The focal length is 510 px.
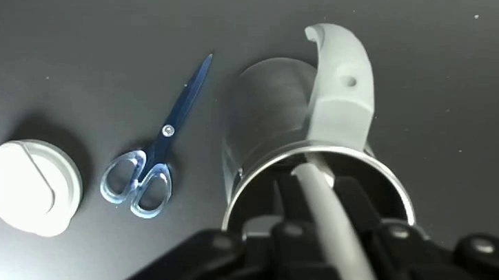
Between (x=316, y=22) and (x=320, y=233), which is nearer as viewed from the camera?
(x=320, y=233)

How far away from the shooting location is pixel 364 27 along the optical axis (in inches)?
16.67

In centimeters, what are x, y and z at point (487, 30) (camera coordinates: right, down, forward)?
(19.4, -8.9, 42.6)

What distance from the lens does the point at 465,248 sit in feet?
0.401

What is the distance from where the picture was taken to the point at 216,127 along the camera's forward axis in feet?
1.464

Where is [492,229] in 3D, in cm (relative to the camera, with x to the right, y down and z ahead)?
(22.7, 8.5, 48.1)

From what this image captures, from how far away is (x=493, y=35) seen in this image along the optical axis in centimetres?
42.7

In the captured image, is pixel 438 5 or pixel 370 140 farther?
pixel 370 140

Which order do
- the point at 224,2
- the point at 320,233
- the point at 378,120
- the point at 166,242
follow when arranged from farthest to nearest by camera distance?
1. the point at 166,242
2. the point at 378,120
3. the point at 224,2
4. the point at 320,233

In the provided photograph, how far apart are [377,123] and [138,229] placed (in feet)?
0.791

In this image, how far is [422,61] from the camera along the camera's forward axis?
43.3 centimetres

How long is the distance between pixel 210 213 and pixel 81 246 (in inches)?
5.14

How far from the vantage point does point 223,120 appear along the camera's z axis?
44.3cm

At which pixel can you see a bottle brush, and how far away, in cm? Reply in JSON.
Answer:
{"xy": [343, 248], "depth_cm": 13.1}

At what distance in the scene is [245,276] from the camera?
0.119 metres

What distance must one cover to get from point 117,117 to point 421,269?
374mm

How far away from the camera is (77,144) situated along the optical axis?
0.450 metres

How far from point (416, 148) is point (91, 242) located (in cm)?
31.4
